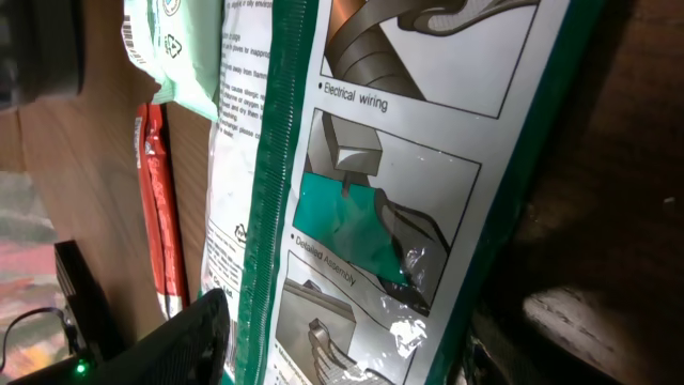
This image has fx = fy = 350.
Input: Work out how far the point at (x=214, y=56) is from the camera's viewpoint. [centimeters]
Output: 13.7 centimeters
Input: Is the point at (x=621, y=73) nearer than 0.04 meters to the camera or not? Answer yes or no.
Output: no
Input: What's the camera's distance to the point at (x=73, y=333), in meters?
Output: 0.377 meters
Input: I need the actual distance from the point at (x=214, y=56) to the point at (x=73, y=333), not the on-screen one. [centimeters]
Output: 40.0 centimeters
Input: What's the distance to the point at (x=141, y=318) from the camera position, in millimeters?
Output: 307 millimeters
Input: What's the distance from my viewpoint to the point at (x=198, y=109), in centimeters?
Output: 15.5 centimeters
